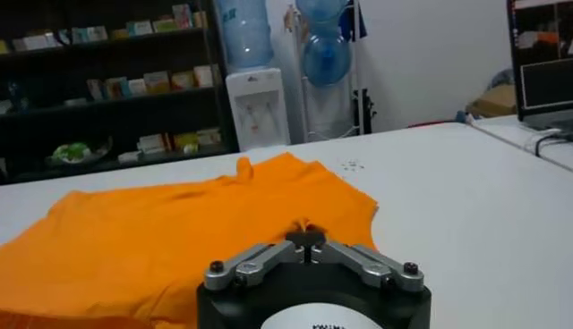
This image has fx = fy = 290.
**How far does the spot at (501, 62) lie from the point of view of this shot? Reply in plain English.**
The depth of the spot at (501, 62) is 1.946 m.

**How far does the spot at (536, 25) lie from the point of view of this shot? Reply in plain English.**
The depth of the spot at (536, 25) is 0.571 m.

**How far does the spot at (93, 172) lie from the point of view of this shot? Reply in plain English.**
The depth of the spot at (93, 172) is 1.776 m.

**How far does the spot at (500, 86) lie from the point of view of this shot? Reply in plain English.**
The depth of the spot at (500, 86) is 1.923 m.

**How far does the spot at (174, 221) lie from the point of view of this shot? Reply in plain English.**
The depth of the spot at (174, 221) is 0.427 m.

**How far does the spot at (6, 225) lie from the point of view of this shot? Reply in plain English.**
The depth of the spot at (6, 225) is 0.499 m.

